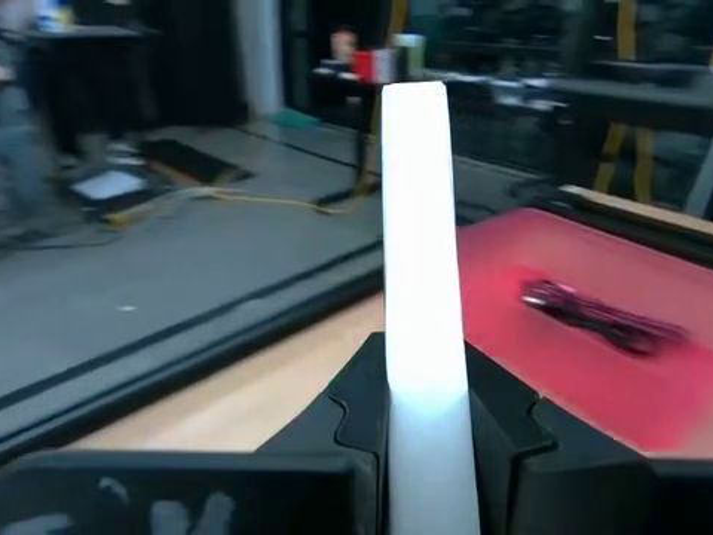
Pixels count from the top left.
**Question:** Depth-wise, which is further back, pixel x=559, y=300 or pixel x=263, y=187?
**Answer:** Pixel x=263, y=187

**Question:** quick q: pixel x=167, y=67 under 800 cm from the cam? True or false?
**Answer:** True

**Question:** From where this photo was taken, how far away is pixel x=82, y=143?
**Answer:** 321 cm

**Question:** Pick the nearer of pixel x=306, y=251 and pixel x=309, y=198.
**Answer:** Pixel x=306, y=251

**Question:** Give me the depth of pixel x=284, y=278.
**Answer:** 216 cm

